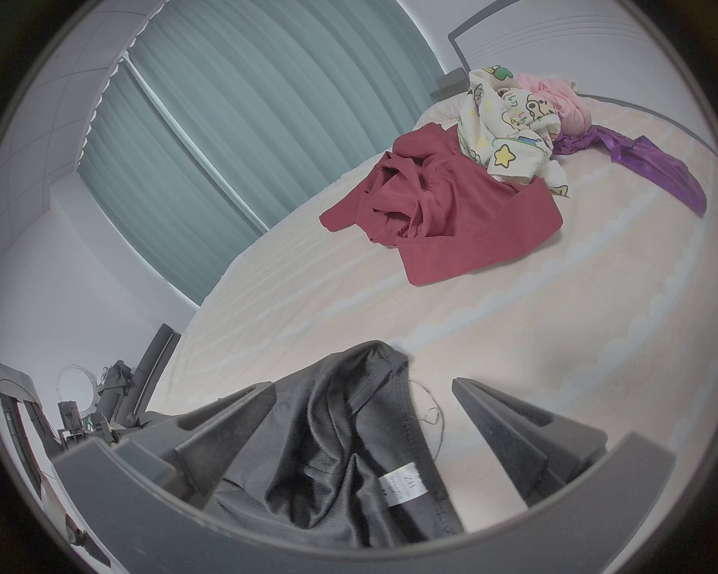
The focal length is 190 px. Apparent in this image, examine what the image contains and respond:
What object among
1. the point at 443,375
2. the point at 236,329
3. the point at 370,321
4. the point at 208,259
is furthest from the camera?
the point at 208,259

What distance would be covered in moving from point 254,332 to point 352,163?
1.382 m

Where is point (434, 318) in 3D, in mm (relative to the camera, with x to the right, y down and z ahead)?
(61, 25, 147)

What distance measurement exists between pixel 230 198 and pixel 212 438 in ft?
6.007

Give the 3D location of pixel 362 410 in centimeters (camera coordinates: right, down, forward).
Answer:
(0.3, 8.1, 11.4)

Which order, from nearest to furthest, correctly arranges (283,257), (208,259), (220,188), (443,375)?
1. (443,375)
2. (283,257)
3. (220,188)
4. (208,259)

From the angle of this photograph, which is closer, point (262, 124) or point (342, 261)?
point (342, 261)

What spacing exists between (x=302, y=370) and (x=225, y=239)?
76.07 inches

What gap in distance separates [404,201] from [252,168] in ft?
5.163

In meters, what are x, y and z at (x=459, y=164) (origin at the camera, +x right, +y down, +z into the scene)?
(0.113, -0.137, 0.180)

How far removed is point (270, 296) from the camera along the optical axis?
376 millimetres

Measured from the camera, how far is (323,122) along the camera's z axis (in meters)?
1.073

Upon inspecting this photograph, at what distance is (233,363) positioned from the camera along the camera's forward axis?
0.934ft

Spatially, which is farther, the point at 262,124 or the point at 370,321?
the point at 262,124

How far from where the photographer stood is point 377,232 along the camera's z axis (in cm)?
24.6

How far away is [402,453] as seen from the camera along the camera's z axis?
0.284 feet

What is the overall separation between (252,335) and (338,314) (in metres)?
0.194

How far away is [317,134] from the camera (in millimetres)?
1124

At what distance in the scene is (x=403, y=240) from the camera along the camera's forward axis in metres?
0.162

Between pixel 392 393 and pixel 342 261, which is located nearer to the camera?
pixel 392 393

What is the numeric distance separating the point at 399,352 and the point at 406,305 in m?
0.048

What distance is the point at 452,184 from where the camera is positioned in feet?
0.635

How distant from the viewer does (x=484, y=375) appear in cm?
10.0
